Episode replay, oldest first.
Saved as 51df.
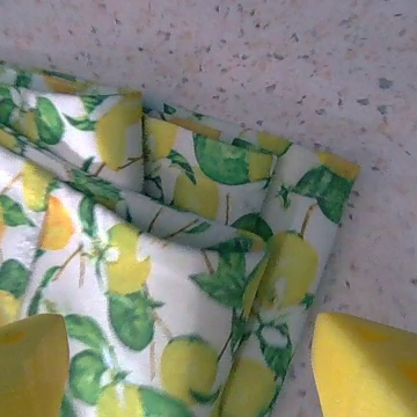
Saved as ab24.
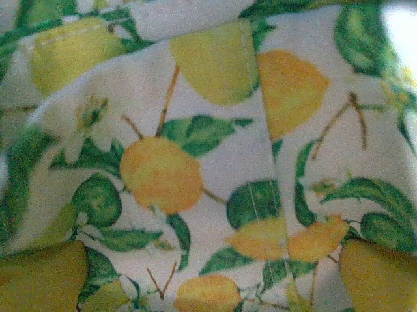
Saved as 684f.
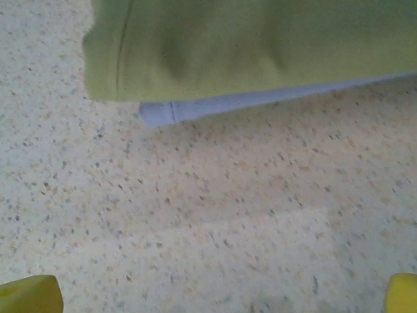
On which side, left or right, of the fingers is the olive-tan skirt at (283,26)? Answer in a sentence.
In the photo, the olive-tan skirt at (283,26) is found to the right of the gripper.
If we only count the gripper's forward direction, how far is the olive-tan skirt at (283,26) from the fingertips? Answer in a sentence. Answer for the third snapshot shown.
Along the tool axis, the olive-tan skirt at (283,26) sits beyond the tool tip by 9.3 cm.
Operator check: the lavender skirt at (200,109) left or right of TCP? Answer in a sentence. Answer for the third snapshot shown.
The lavender skirt at (200,109) is positioned to the gripper's left.
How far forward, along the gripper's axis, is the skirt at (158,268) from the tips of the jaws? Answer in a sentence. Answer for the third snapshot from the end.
The skirt at (158,268) lies ahead of the gripper tips, along the gripper axis, by 3.5 cm.
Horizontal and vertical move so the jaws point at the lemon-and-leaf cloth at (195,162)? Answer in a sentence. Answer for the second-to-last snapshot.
The alignment correction needed for the lemon-and-leaf cloth at (195,162) in the gripper frame is 0.6 cm to the left and 3.3 cm up.
